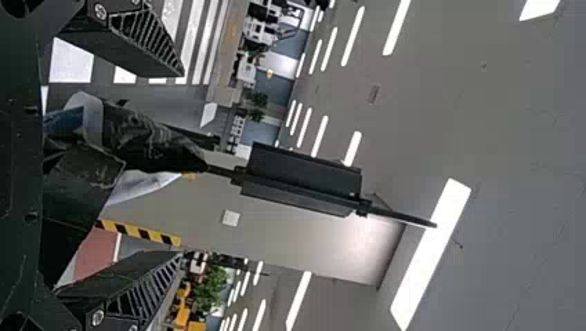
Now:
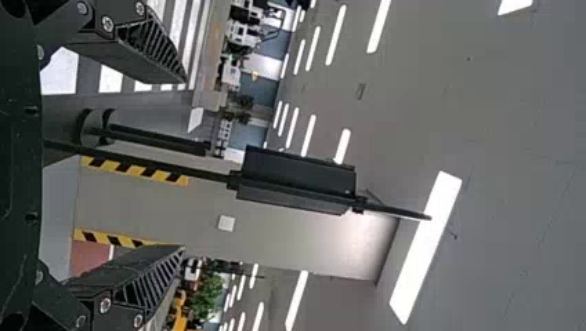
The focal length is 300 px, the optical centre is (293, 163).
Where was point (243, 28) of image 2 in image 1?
[261, 25]
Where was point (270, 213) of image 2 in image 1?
[274, 211]
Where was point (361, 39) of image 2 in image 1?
[377, 41]
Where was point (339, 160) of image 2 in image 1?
[348, 163]
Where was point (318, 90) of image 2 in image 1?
[332, 91]
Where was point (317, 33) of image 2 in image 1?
[334, 34]
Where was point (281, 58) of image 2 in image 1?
[297, 57]
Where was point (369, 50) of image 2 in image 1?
[385, 52]
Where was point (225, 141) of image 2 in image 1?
[238, 137]
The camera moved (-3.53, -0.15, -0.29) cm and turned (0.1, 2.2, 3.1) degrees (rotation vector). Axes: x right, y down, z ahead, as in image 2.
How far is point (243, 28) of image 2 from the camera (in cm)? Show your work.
Match in image 1: (261, 25)
Lens distortion: small
Corrected for the turn = (261, 25) rotated by (-0.1, -2.2, -3.1) degrees = (242, 27)
Parallax in x = 242 − 243 = -1 px, too small to triangulate
Depth ≈ 811.0 cm
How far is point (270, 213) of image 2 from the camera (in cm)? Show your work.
Match in image 1: (274, 211)
Lens distortion: small
Corrected for the turn = (274, 211) rotated by (-0.1, -2.2, -3.1) degrees = (265, 213)
Parallax in x = 265 − 270 = -5 px, too small to triangulate
Depth ≈ 245.5 cm
